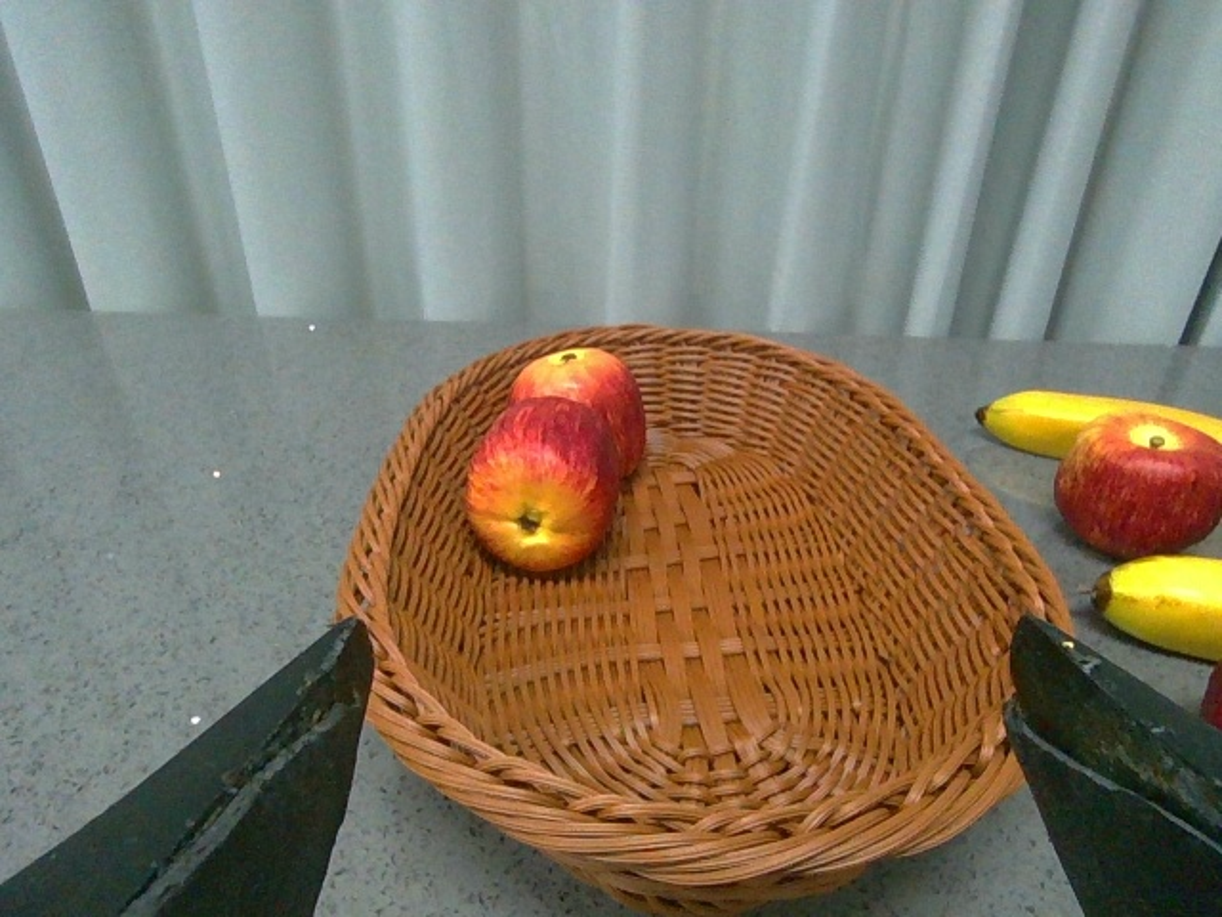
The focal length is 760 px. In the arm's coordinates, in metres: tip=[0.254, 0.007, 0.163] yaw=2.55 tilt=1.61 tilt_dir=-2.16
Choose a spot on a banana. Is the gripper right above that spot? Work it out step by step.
Banana: at (1165, 600)
Where the gripper would land: below the image
Gap right in the image: about 0.223 m
Gap up in the image: about 0.170 m
Image right, in the arm's axes = (cos(yaw), sin(yaw)) = (cos(2.55), sin(2.55)) = (-0.830, 0.558)
Image up, in the arm's axes = (-sin(yaw), cos(yaw)) = (-0.558, -0.830)
Move = gap right * image right + gap up * image up = 0.223 * (-0.830, 0.558) + 0.170 * (-0.558, -0.830) = (-0.280, -0.017) m
Target = tip + move = (0.254, 0.007) + (-0.280, -0.017) = (-0.026, -0.010) m
Length of the move = sqrt((-0.280)^2 + (-0.017)^2) = 0.281 m
Lined up (within 0.02 m)? 0.281 >= 0.02, so no
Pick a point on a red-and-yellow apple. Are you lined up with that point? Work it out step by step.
Red-and-yellow apple: at (545, 463)
Where the gripper would land: below the image
Gap right in the image: about -0.033 m
Gap up in the image: about 0.194 m
Image right, in the arm's axes = (cos(yaw), sin(yaw)) = (cos(2.55), sin(2.55)) = (-0.830, 0.558)
Image up, in the arm's axes = (-sin(yaw), cos(yaw)) = (-0.558, -0.830)
Move = gap right * image right + gap up * image up = -0.033 * (-0.830, 0.558) + 0.194 * (-0.558, -0.830) = (-0.081, -0.179) m
Target = tip + move = (0.254, 0.007) + (-0.081, -0.179) = (0.173, -0.172) m
Length of the move = sqrt((-0.081)^2 + (-0.179)^2) = 0.196 m
Lined up (within 0.02 m)? 0.196 >= 0.02, so no
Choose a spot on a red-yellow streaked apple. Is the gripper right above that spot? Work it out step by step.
Red-yellow streaked apple: at (592, 377)
Where the gripper would land: below the image
Gap right in the image: about -0.015 m
Gap up in the image: about 0.270 m
Image right, in the arm's axes = (cos(yaw), sin(yaw)) = (cos(2.55), sin(2.55)) = (-0.830, 0.558)
Image up, in the arm's axes = (-sin(yaw), cos(yaw)) = (-0.558, -0.830)
Move = gap right * image right + gap up * image up = -0.015 * (-0.830, 0.558) + 0.270 * (-0.558, -0.830) = (-0.138, -0.232) m
Target = tip + move = (0.254, 0.007) + (-0.138, -0.232) = (0.116, -0.225) m
Length of the move = sqrt((-0.138)^2 + (-0.232)^2) = 0.270 m
Lined up (within 0.02 m)? 0.270 >= 0.02, so no
